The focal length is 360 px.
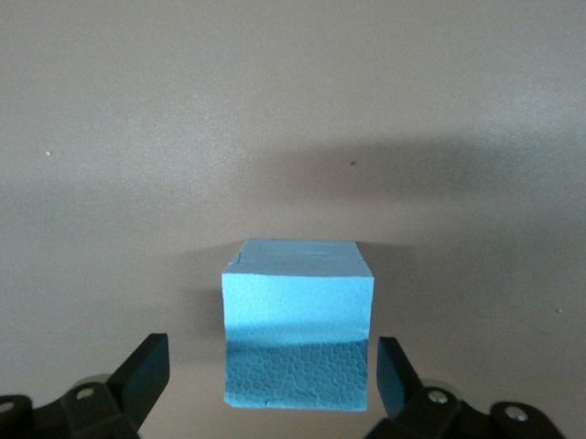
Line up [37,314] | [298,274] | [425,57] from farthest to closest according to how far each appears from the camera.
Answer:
[37,314] > [425,57] > [298,274]

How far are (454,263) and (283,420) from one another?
0.426 ft

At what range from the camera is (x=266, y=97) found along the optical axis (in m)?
0.174

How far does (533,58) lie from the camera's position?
6.55 inches

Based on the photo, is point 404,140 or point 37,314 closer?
point 404,140

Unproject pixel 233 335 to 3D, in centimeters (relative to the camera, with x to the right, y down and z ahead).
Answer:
(-2.4, 4.3, 13.6)

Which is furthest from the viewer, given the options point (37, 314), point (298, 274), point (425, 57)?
point (37, 314)

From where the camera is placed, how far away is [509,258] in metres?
0.182

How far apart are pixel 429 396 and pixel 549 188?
0.131m

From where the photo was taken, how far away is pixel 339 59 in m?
0.170

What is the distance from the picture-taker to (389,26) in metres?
0.167

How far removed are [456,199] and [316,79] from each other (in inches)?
3.63

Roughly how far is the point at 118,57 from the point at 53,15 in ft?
0.119

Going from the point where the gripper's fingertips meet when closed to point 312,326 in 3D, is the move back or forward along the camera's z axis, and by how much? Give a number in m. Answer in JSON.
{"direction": "back", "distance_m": 0.029}

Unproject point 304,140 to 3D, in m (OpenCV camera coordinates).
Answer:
(0.004, -0.041, 0.177)

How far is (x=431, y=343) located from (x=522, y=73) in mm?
143

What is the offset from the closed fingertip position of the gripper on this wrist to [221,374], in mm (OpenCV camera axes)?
(-32, 23, 35)

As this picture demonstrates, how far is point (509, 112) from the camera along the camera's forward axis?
0.171 metres

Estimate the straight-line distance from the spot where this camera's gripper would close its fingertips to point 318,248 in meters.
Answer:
0.055

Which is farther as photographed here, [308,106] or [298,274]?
[308,106]

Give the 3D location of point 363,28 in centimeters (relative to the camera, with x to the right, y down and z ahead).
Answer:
(3.2, -9.3, 16.7)

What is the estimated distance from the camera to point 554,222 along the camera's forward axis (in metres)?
0.178

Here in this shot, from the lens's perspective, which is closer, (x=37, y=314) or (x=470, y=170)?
(x=470, y=170)

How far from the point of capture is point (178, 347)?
198 mm

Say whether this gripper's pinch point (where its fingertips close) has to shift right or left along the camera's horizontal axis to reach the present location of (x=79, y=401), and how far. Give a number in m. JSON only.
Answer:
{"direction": "left", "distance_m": 0.052}

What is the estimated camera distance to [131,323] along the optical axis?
196 mm

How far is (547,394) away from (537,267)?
73 mm
